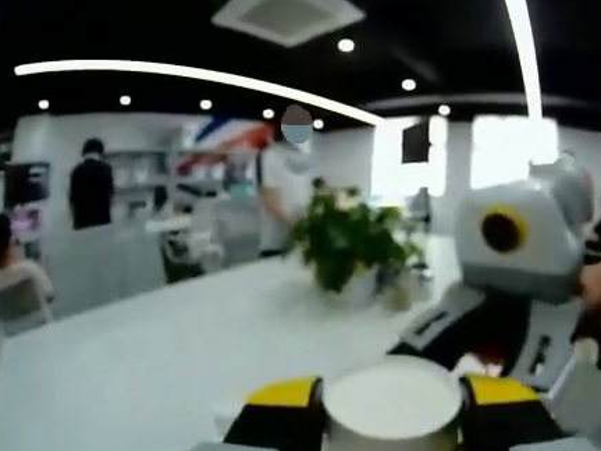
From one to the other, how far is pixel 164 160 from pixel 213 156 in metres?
0.989

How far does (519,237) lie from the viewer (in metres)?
0.120

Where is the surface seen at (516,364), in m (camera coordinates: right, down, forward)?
(0.096, 0.064, 0.099)

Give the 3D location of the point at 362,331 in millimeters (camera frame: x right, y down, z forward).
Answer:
(142, 255, 669)

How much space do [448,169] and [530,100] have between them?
2.138 meters

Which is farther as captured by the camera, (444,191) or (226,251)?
(444,191)

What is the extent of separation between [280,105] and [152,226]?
426.4cm

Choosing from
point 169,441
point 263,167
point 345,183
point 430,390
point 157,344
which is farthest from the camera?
point 345,183

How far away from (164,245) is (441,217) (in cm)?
458.3

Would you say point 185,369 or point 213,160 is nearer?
point 185,369

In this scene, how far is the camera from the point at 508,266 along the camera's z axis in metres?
0.128

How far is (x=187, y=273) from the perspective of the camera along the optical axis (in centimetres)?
267.6

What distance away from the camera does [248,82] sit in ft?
12.393

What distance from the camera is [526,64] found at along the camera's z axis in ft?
6.742

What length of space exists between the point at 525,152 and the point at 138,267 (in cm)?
566.9

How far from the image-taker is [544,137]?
3.601m

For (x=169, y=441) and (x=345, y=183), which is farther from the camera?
(x=345, y=183)

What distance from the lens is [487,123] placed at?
4304 mm

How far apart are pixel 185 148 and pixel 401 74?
149.36 inches

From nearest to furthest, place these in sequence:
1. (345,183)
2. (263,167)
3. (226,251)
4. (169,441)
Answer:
(169,441) < (263,167) < (226,251) < (345,183)

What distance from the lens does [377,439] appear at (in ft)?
0.231

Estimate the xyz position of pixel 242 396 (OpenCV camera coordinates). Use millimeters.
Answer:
(-120, 290, 457)

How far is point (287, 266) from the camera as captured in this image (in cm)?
127.8
